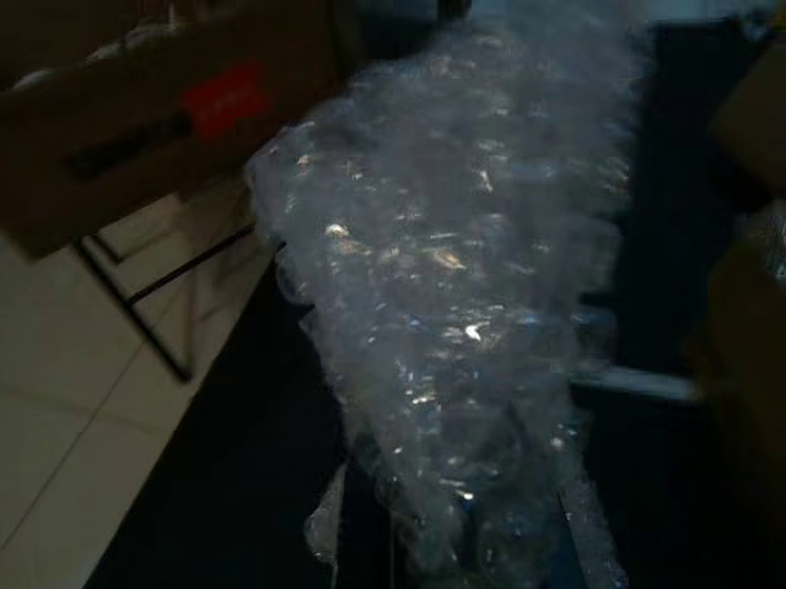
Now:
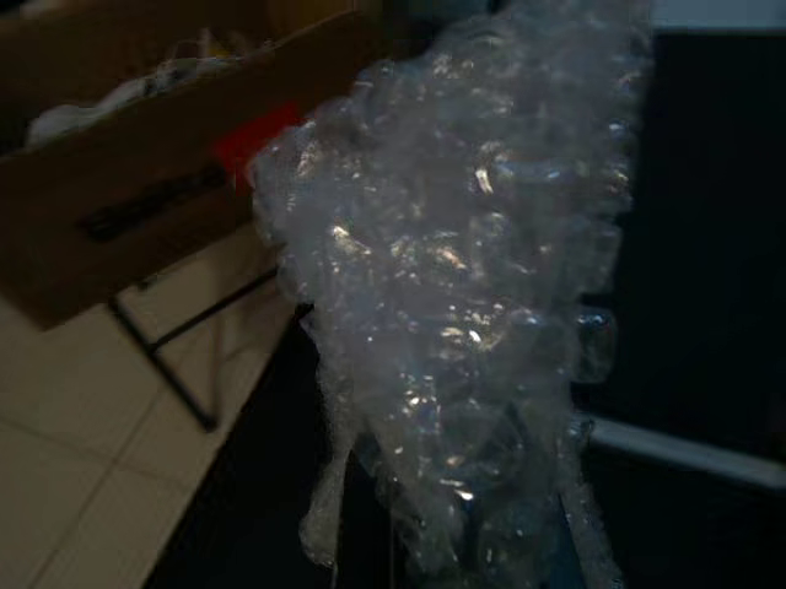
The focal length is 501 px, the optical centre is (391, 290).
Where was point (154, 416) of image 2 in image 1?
[132, 371]
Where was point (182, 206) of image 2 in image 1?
[156, 152]
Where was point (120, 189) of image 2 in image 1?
[100, 131]
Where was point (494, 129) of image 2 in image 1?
moved
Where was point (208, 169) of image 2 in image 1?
[179, 118]
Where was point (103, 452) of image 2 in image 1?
[83, 404]
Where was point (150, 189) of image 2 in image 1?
[126, 133]
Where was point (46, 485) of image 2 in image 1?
[28, 435]
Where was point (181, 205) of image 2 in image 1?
[155, 150]
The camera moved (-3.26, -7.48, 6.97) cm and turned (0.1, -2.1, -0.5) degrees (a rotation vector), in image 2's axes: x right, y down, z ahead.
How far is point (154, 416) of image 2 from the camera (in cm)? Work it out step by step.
Same point in image 1: (132, 371)
Lens distortion: small
Without the rotation = (132, 371) rotated by (-0.1, 2.1, 0.5) degrees = (154, 368)
Disparity in y = 368 - 416 = -48 px
Pixels from centre = 368 - 290 = 78 px
Depth = (focal length · move down - pixels from centre · move ahead) / disparity = (501 · (-7.48) - 78 · 6.97) / (-48) = (-3747.48 - 543.66) / (-48) = -4291.14 / (-48) = 89.4 cm
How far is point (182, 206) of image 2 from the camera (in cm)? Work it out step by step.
Same point in image 1: (156, 152)
Lens distortion: small
Without the rotation = (156, 152) rotated by (-0.1, 2.1, 0.5) degrees = (179, 153)
Disparity in y = 153 - 206 = -53 px
Pixels from centre = 153 - 290 = -137 px
Depth = (focal length · move down - pixels from centre · move ahead) / disparity = (501 · (-7.48) - (-137) · 6.97) / (-53) = (-3747.48 - (-954.89)) / (-53) = -2792.59 / (-53) = 52.7 cm
